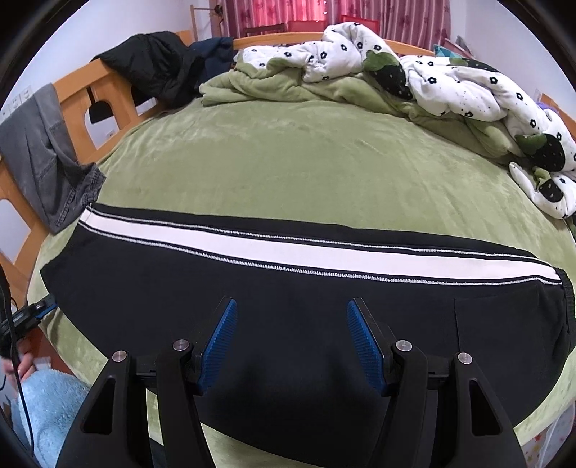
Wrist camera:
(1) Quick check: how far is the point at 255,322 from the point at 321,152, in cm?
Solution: About 34.8 centimeters.
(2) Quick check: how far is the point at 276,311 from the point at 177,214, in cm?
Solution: About 21.0 centimeters.
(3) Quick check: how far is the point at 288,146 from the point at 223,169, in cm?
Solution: About 14.5 centimeters.
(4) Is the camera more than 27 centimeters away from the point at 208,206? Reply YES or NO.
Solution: YES
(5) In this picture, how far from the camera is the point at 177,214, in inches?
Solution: Its depth is about 11.8 inches.
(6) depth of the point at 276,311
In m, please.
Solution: Roughly 0.219 meters.
